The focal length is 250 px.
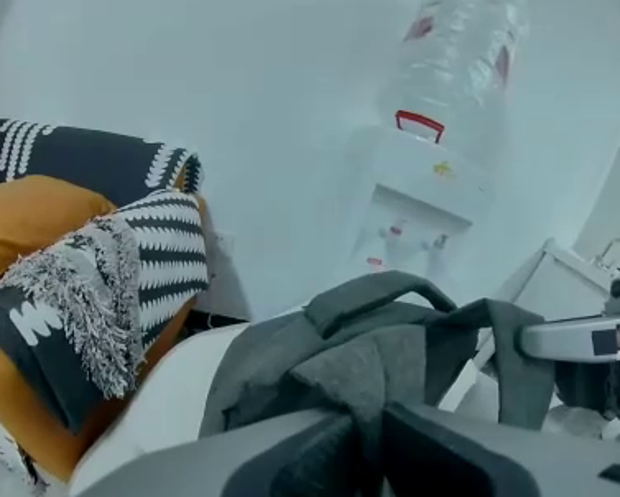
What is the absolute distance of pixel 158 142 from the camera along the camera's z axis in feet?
2.24

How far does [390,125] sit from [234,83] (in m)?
0.44

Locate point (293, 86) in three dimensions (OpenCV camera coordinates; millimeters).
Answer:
(-60, -441, 635)

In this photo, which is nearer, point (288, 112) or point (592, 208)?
point (288, 112)

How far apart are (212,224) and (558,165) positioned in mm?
1329

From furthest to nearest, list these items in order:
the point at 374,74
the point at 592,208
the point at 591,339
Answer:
the point at 592,208, the point at 374,74, the point at 591,339

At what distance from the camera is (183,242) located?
0.54 meters

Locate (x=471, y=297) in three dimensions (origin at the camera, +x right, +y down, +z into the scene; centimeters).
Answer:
(70.4, 20.8, 92.9)

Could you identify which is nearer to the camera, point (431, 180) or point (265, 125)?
point (431, 180)

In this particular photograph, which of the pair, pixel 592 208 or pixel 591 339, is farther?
pixel 592 208

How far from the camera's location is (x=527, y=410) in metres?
0.11

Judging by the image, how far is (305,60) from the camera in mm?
607

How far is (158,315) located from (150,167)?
42.8cm

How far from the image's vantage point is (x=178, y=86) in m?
0.63

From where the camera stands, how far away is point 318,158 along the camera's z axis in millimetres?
712

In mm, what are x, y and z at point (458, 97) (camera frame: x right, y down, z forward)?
(278, -314, 406)

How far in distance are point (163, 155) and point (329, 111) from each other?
0.47 metres

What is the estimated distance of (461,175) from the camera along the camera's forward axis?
41.8 centimetres

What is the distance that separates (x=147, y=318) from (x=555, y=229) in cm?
146.4

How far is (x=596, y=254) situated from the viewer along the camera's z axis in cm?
86.2

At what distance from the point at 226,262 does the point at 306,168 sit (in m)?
0.40

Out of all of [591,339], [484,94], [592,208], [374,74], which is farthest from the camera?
[592,208]

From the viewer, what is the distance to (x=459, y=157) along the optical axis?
409mm
